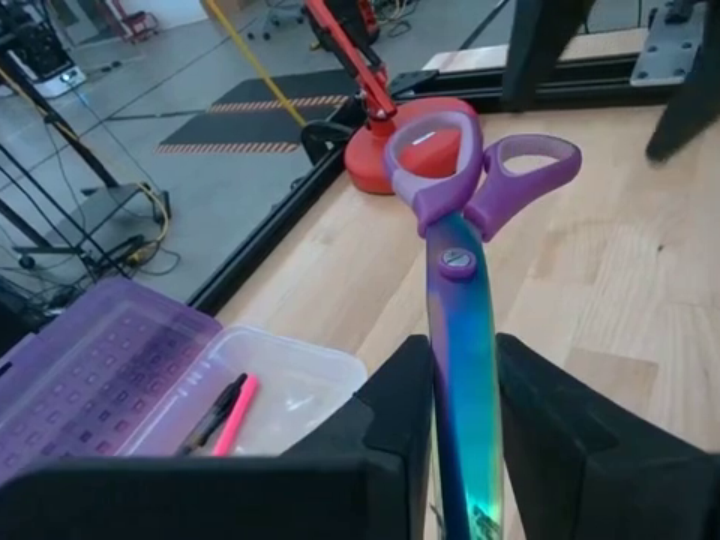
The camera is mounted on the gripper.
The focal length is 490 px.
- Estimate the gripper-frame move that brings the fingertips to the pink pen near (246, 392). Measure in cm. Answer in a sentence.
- In the tool frame, the offset from the fingertips to the pink pen near (246, 392) is 13.1 centimeters to the left, 13.7 centimeters down and 19.1 centimeters forward.
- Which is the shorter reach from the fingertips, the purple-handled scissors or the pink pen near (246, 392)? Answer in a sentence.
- Pretty sure it's the purple-handled scissors.
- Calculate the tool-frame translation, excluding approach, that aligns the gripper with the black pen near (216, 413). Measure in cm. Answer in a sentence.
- The alignment correction needed for the black pen near (216, 413) in the gripper's own frame is 14.9 centimeters to the left and 14.6 centimeters down.
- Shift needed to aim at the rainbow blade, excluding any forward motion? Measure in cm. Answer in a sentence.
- 0.1 centimeters to the left and 1.2 centimeters up should do it.
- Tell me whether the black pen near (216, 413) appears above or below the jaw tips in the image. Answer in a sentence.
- The black pen near (216, 413) appears below the jaw tips in the image.
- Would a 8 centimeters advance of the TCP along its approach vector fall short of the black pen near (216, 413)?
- yes
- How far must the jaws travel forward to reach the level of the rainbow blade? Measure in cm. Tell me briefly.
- Around 0.6 centimeters to go.
